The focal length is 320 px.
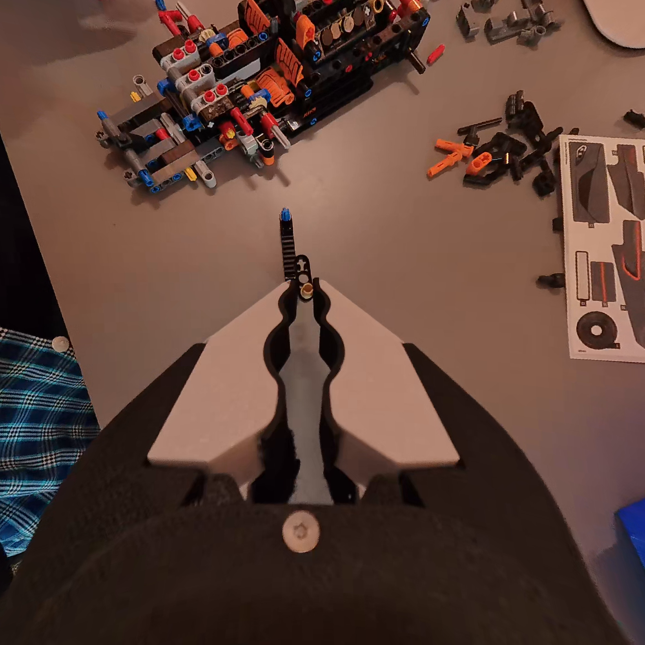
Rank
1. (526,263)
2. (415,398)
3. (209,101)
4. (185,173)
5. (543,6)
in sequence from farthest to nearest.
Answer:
(543,6)
(526,263)
(185,173)
(209,101)
(415,398)

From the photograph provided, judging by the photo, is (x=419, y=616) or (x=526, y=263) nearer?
(x=419, y=616)

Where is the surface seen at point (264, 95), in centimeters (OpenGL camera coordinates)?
(-3.7, 13.8, -18.5)

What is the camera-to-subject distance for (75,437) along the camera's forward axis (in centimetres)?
22.6

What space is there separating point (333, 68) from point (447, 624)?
249mm

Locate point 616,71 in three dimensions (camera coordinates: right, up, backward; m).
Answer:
(0.214, 0.185, -0.239)

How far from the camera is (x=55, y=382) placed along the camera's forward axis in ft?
0.664

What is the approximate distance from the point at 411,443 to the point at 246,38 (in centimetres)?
25.4

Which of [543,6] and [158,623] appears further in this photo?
[543,6]

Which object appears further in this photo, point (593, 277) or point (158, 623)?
point (593, 277)

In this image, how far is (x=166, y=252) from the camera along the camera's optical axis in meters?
0.193

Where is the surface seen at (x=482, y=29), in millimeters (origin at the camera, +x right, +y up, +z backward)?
(117, 218, -235)

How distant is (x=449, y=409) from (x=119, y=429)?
7.5 cm

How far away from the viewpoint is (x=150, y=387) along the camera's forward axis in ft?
0.254

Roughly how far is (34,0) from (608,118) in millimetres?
419

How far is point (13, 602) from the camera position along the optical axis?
0.044 meters

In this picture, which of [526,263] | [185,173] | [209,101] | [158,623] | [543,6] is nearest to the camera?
[158,623]

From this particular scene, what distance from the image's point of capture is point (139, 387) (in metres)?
0.182

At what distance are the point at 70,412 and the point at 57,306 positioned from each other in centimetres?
8.0

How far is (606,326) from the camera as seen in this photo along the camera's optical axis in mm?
211

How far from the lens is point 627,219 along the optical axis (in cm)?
21.8

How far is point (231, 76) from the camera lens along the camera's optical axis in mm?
185

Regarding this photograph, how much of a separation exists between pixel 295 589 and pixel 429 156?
0.242 meters
